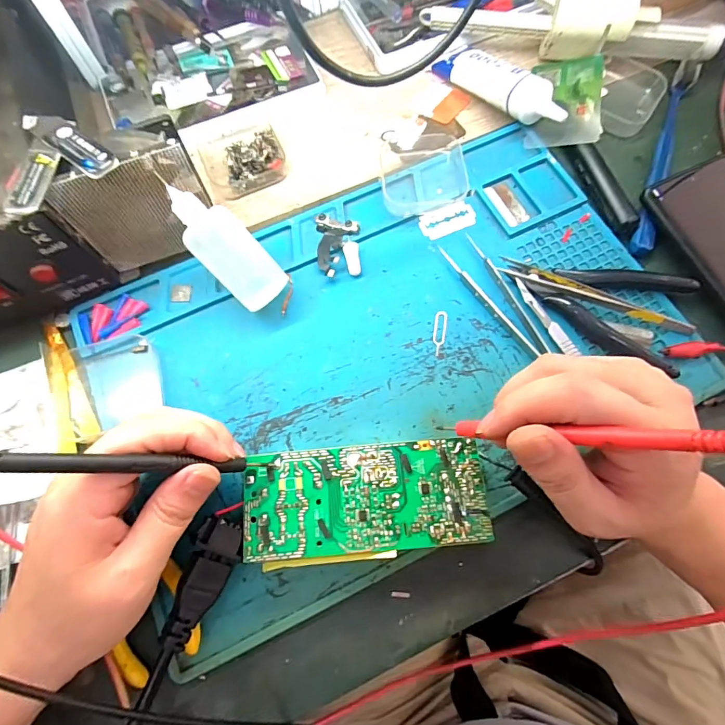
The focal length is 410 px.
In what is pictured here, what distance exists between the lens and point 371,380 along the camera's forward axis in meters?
0.276

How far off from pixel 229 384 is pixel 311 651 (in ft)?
0.543

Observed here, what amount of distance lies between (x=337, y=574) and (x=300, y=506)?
0.048 meters

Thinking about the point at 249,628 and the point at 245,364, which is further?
the point at 245,364

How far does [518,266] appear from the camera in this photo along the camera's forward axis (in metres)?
0.292

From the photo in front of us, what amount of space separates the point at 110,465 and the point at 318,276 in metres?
0.180

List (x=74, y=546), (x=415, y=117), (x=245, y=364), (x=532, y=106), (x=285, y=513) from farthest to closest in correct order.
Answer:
(x=415, y=117) > (x=532, y=106) > (x=245, y=364) > (x=285, y=513) > (x=74, y=546)

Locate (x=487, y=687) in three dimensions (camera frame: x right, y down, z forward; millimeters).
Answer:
(115, 299, 379)

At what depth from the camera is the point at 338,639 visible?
9.06 inches

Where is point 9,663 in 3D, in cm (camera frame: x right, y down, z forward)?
(-14.6, 12.4, 17.0)

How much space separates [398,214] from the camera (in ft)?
1.020

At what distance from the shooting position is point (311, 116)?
1.145 ft

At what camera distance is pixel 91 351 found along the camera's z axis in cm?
28.2

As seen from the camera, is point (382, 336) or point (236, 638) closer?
point (236, 638)

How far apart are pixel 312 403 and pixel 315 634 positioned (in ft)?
0.432

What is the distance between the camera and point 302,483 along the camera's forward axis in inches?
9.18

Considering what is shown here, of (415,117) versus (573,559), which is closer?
(573,559)

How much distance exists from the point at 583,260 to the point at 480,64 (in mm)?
185

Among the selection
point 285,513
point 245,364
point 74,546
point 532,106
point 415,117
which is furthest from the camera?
point 415,117

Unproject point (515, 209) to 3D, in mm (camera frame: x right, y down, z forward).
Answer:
(116, -116, 314)

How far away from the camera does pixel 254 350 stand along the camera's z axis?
284 millimetres

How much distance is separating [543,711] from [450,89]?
1.859ft

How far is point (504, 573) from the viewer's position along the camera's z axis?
238mm
